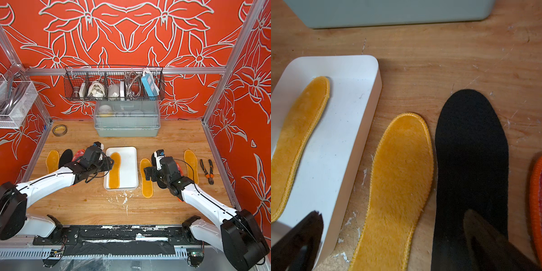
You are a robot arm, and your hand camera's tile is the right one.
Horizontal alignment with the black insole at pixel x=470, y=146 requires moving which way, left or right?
Right
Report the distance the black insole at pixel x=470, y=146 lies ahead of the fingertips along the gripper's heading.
0.099 m
